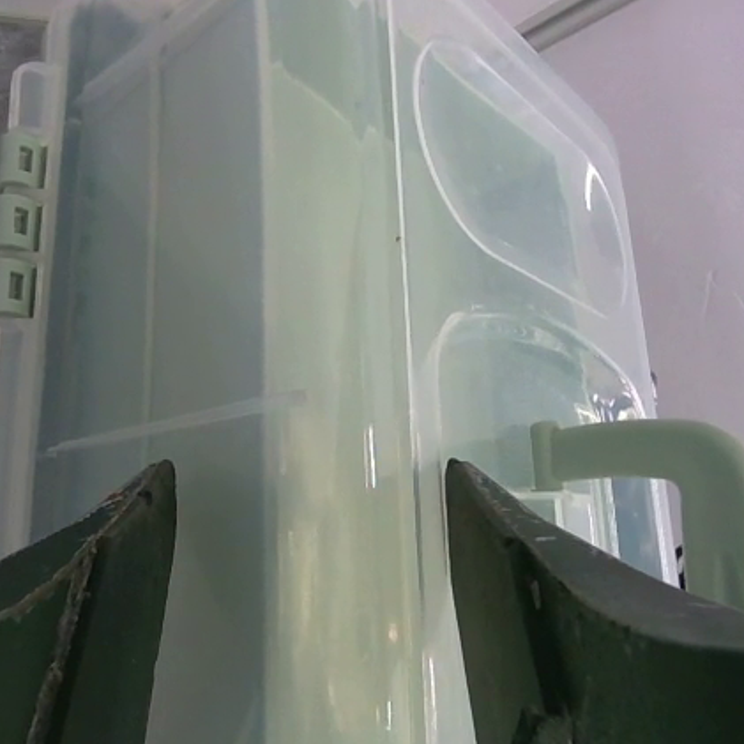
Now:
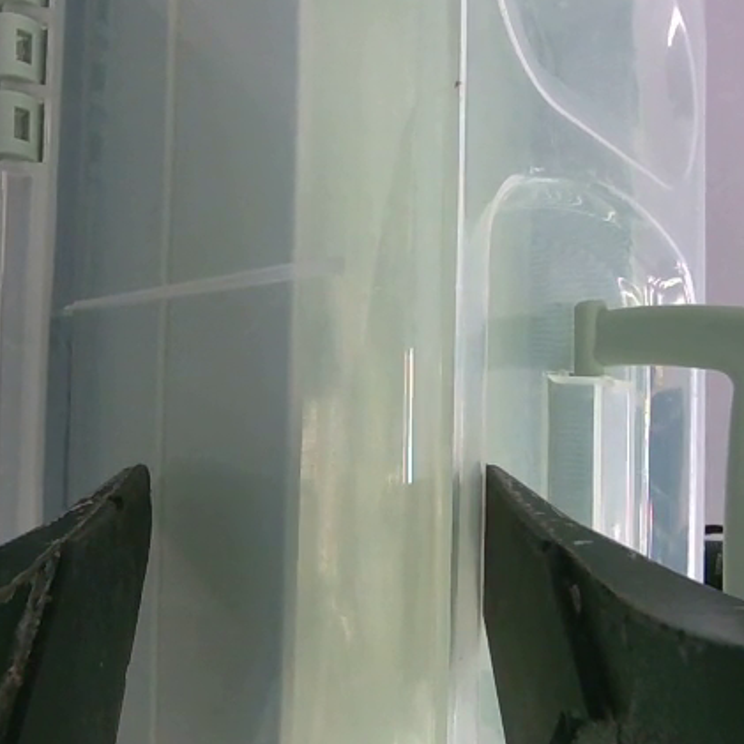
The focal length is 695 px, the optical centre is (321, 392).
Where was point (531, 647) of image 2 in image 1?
on the gripper
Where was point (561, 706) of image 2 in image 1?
on the gripper
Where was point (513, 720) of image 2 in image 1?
on the gripper
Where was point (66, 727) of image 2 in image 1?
on the gripper
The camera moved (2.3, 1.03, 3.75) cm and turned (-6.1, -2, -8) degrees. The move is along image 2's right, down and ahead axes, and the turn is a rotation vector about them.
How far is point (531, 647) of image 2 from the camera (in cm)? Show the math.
Match in image 1: it moves with the camera, so can't triangulate
Depth by eye: about 10.5 cm
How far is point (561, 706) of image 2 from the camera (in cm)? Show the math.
Match in image 1: it moves with the camera, so can't triangulate
Depth by eye: about 9.2 cm
